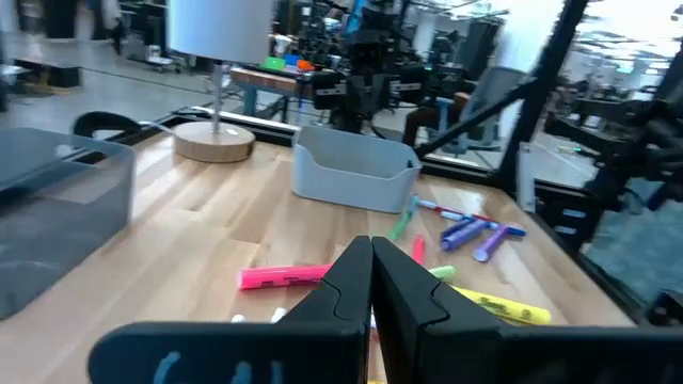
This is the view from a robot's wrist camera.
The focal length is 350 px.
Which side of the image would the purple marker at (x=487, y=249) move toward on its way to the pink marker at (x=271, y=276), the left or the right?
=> left
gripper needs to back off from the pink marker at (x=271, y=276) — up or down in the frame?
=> up
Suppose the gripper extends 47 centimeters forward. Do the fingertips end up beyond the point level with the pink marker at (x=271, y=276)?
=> yes
